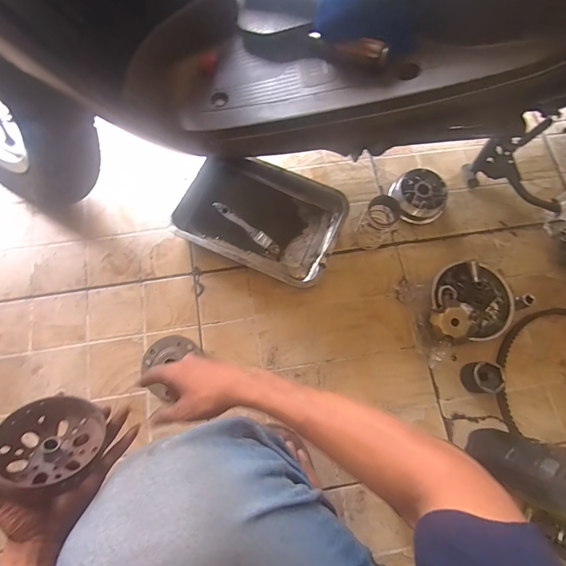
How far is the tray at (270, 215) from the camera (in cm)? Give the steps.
Edge pixels: (190, 184), (334, 246)
Actual size: about 30.5 cm
Size in pixels = sqrt((334 - 190)^2 + (246 - 184)^2) = 157 px
Focal length: about 340 px
Depth = focal length * actual size / size in pixels = 340 * 30.5 / 157 = 66.1 cm
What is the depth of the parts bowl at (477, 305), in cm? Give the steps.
Edge pixels: (431, 301), (514, 301)
Actual size: about 15.4 cm
Size in pixels = 514 - 431 = 83 px
Depth = focal length * actual size / size in pixels = 340 * 15.4 / 83 = 63.1 cm
